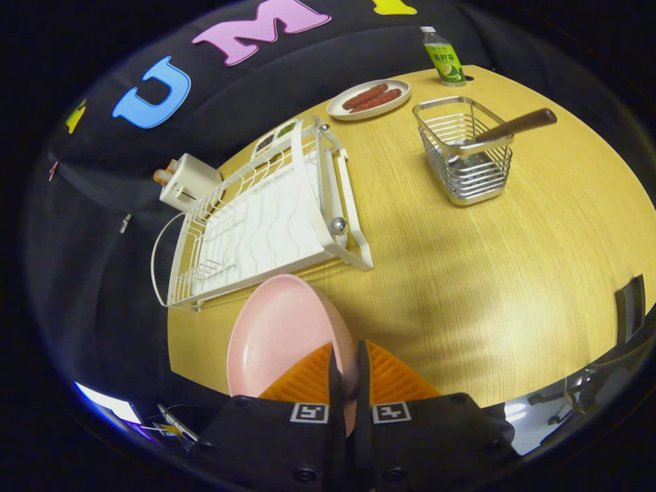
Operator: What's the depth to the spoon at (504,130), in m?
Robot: 0.094
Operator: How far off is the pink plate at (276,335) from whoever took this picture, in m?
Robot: 0.212
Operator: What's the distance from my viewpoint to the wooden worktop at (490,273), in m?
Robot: 0.171
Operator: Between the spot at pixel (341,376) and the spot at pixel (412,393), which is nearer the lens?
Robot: spot at pixel (412,393)
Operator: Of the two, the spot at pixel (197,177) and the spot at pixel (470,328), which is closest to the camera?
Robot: spot at pixel (470,328)
